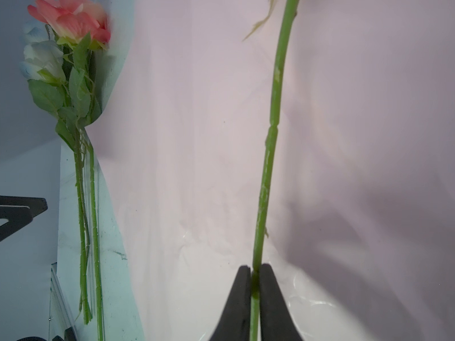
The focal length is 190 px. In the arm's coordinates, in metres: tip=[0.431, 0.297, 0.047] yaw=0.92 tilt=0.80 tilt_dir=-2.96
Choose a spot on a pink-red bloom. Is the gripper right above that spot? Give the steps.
Pink-red bloom: at (71, 20)
Where the gripper would land: (273, 257)
Error right in the picture ≈ -0.257 m
Error up in the picture ≈ 0.223 m
Picture right, in the arm's axes = (cos(yaw), sin(yaw)) = (cos(0.92), sin(0.92)) = (0.606, 0.796)
Picture up, in the arm's axes = (-sin(yaw), cos(yaw)) = (-0.796, 0.606)
Move = error right × picture right + error up × picture up = -0.257 × (0.606, 0.796) + 0.223 × (-0.796, 0.606) = (-0.333, -0.069) m
Target = tip + move = (0.431, 0.297) + (-0.333, -0.069) = (0.098, 0.228) m
Distance to move = √((-0.333)² + (-0.069)²) = 0.340 m
Lined up (within 0.02 m)? 0.340 ≥ 0.02, so no
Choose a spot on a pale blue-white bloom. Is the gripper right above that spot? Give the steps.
Pale blue-white bloom: at (43, 57)
Where the gripper would land: (273, 257)
Error right in the picture ≈ -0.386 m
Error up in the picture ≈ 0.218 m
Picture right, in the arm's axes = (cos(yaw), sin(yaw)) = (cos(0.92), sin(0.92)) = (0.606, 0.796)
Picture up, in the arm's axes = (-sin(yaw), cos(yaw)) = (-0.796, 0.606)
Move = error right × picture right + error up × picture up = -0.386 × (0.606, 0.796) + 0.218 × (-0.796, 0.606) = (-0.407, -0.175) m
Target = tip + move = (0.431, 0.297) + (-0.407, -0.175) = (0.024, 0.122) m
Distance to move = √((-0.407)² + (-0.175)²) = 0.443 m
Lined up (within 0.02 m)? 0.443 ≥ 0.02, so no
